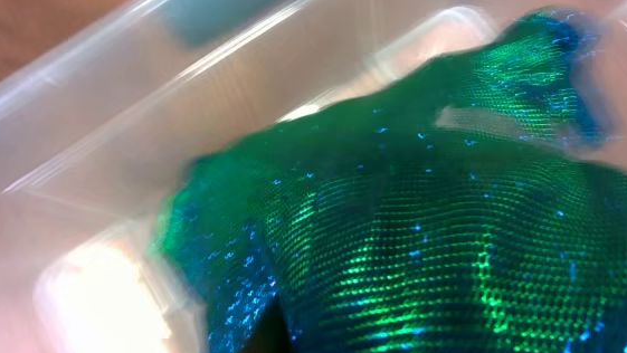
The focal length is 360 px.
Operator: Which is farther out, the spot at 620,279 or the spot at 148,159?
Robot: The spot at 148,159 sits farther back.
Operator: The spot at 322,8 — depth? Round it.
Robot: It's roughly 7 inches from the lens.
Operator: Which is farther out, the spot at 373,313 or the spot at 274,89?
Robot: Farther: the spot at 274,89
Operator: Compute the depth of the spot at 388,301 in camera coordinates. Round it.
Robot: About 3 inches from the camera.
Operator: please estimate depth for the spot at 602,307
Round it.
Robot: Roughly 3 inches from the viewpoint.
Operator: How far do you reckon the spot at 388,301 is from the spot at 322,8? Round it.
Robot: I'd say 6 inches.
